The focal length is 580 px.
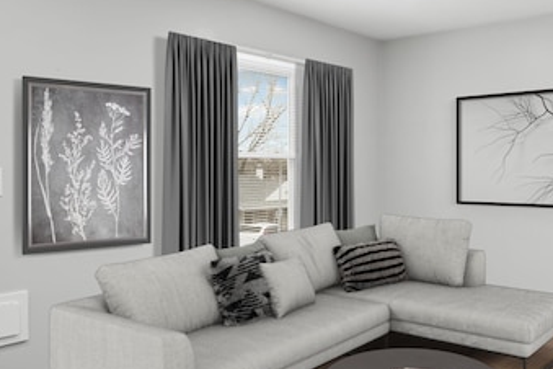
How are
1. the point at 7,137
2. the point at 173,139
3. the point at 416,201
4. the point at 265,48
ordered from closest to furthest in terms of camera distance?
the point at 7,137, the point at 173,139, the point at 265,48, the point at 416,201

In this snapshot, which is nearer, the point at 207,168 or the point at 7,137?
the point at 7,137

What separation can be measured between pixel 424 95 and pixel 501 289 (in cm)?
213

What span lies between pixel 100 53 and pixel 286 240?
1623 millimetres

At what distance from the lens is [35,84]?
325 centimetres

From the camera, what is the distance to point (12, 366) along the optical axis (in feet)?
10.6

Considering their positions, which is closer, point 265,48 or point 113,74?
point 113,74

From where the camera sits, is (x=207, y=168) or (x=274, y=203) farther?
(x=274, y=203)

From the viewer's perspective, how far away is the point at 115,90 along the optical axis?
357 centimetres

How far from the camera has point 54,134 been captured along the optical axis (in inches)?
131

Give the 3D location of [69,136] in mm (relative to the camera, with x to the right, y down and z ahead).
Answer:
(-1117, -268, 3373)

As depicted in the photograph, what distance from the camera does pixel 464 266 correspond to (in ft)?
13.4

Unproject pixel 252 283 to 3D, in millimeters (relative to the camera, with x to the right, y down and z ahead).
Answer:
(-126, 555, 3352)

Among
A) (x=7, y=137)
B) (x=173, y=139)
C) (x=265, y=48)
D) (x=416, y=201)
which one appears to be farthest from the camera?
(x=416, y=201)

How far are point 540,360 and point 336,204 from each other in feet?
6.85

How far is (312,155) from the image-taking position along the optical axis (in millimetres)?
4890

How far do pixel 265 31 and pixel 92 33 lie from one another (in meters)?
1.45

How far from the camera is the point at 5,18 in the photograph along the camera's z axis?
3176mm

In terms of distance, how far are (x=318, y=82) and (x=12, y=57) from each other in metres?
2.45

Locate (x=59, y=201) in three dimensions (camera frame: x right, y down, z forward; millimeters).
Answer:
(-1155, 89, 3350)

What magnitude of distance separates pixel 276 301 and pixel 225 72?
1687mm

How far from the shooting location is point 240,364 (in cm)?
272

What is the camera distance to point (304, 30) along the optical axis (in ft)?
16.0
